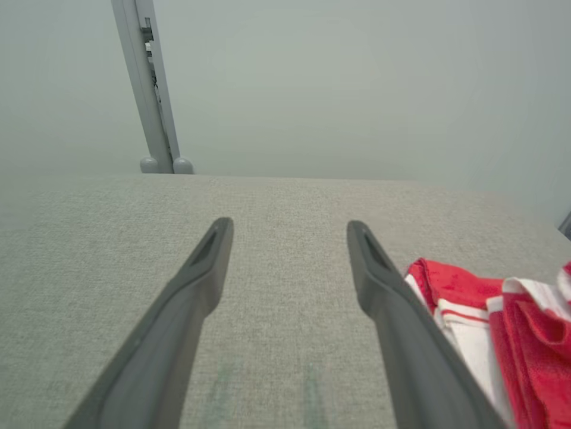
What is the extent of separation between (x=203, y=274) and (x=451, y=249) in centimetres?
24.7

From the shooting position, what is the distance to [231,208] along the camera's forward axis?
0.951 feet

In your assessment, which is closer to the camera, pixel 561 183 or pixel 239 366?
pixel 239 366

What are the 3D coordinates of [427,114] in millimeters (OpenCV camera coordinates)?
(279, -197, 559)

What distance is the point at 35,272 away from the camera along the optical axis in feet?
0.70

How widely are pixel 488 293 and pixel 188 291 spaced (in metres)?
0.21

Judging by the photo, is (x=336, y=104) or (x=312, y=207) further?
(x=336, y=104)

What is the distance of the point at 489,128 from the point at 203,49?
57.4 cm

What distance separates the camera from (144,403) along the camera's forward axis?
2.14 inches

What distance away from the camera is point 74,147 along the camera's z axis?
602 mm

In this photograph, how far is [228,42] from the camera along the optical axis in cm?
49.5

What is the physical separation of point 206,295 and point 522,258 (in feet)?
0.97

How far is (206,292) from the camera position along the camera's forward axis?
0.08 meters

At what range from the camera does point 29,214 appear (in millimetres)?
272

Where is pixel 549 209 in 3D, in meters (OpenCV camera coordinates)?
(0.659, -0.013, 0.692)

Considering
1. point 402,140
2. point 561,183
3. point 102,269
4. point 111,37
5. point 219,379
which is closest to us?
point 219,379

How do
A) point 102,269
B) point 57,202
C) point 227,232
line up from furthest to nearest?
1. point 57,202
2. point 102,269
3. point 227,232

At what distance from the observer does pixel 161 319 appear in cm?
6.8

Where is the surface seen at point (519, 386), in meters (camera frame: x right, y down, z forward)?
(0.114, 0.084, 0.135)

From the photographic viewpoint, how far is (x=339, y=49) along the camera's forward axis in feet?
1.63

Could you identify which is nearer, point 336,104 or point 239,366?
point 239,366

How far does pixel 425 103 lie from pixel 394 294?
57.9cm

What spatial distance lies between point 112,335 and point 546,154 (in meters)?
0.82
